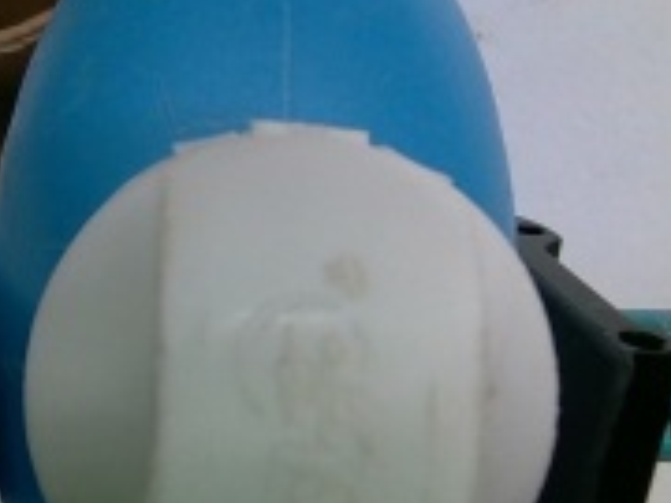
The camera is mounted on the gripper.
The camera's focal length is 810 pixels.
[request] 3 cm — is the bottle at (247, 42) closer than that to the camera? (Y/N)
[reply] N.
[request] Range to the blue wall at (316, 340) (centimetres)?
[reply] Not in the image.
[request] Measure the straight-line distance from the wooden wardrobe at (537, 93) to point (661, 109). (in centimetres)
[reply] Not found.
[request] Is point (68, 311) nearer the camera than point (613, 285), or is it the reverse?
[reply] point (68, 311)
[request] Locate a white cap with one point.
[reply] (281, 419)
